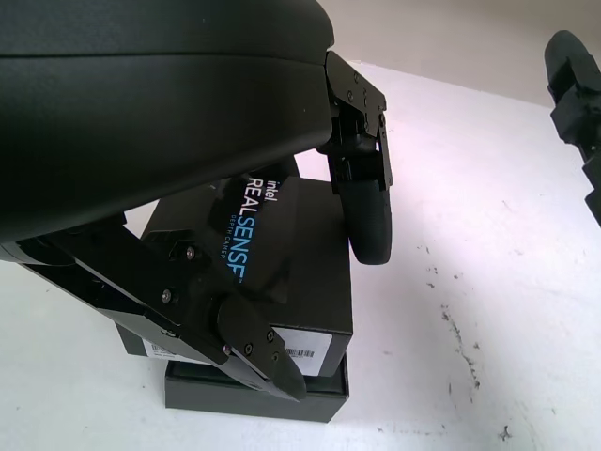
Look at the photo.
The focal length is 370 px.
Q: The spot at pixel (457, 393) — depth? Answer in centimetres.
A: 22.2 cm.
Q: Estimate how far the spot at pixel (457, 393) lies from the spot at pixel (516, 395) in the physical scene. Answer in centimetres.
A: 4.3 cm.
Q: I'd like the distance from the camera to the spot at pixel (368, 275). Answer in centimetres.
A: 26.5 cm.
